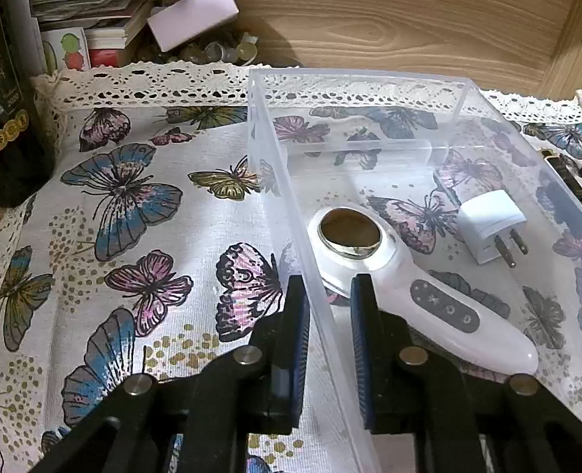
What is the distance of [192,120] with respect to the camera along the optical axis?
26.5 cm

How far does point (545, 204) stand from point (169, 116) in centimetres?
27.1

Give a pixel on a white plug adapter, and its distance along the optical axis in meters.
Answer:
(493,227), 0.186 meters

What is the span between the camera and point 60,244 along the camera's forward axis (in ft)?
0.643

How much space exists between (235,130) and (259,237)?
10.0 cm

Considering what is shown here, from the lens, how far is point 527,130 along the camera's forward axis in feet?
1.072

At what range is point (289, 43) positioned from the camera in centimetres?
34.3

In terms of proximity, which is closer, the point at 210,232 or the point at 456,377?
the point at 456,377

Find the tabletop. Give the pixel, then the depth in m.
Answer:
(390, 10), 0.322 m

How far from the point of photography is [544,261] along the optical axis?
0.611 feet

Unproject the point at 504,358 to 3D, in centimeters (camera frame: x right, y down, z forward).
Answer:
(10.6, 6.6, 15.3)

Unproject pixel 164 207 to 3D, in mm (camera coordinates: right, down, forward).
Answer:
(-80, -17, 219)

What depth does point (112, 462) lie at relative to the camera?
50 millimetres

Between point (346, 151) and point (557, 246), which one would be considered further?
point (346, 151)

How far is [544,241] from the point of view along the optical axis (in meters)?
0.180

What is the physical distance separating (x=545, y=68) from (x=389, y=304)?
46.6 cm

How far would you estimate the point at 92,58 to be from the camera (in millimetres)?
223

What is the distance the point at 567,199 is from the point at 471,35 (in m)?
0.302

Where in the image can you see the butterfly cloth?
(126,198)

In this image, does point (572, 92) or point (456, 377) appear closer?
point (456, 377)

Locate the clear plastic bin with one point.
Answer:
(449, 87)
